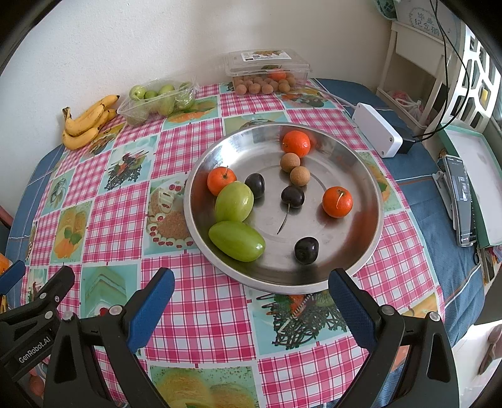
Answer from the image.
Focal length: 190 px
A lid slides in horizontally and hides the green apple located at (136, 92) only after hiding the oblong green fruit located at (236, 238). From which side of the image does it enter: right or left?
Right
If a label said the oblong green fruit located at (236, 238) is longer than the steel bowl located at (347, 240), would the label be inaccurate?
Yes
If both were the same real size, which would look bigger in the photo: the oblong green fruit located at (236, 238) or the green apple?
The oblong green fruit
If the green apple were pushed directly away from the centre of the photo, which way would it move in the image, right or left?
Left
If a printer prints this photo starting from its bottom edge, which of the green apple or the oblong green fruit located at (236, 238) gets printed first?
The oblong green fruit
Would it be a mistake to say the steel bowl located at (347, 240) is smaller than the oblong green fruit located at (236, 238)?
Yes
